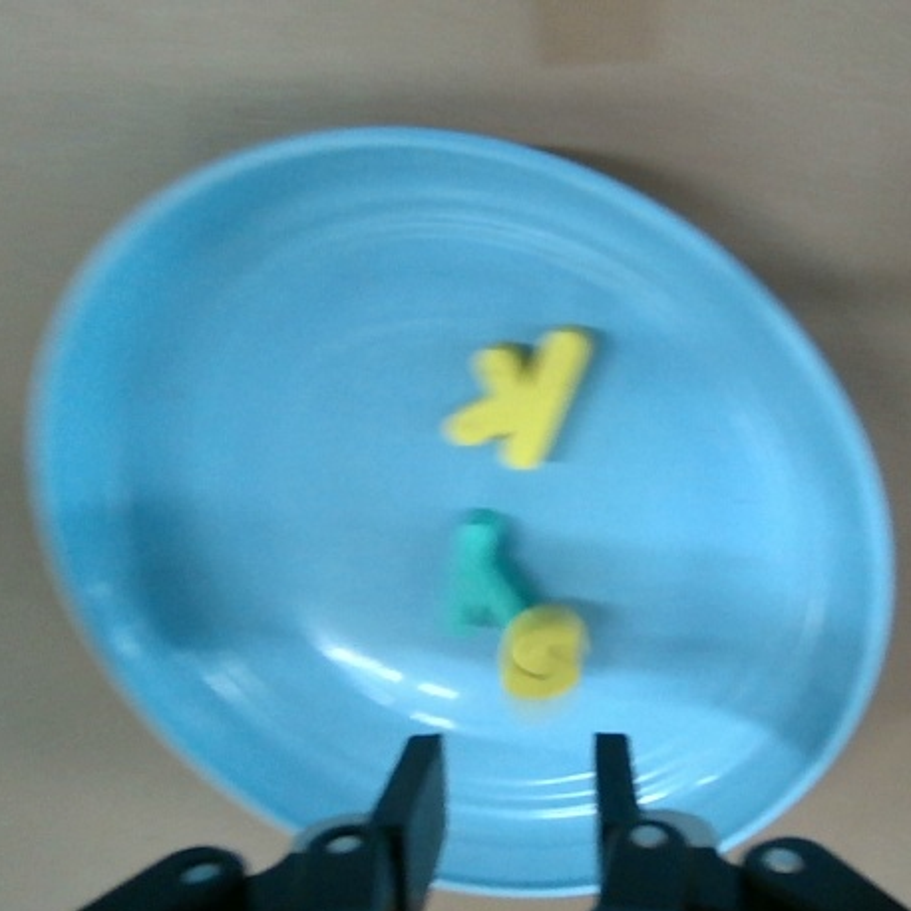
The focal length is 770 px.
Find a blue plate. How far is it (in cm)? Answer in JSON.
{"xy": [164, 398], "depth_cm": 17.8}
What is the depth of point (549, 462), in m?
0.176
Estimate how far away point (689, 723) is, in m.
0.197
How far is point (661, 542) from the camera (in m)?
0.180
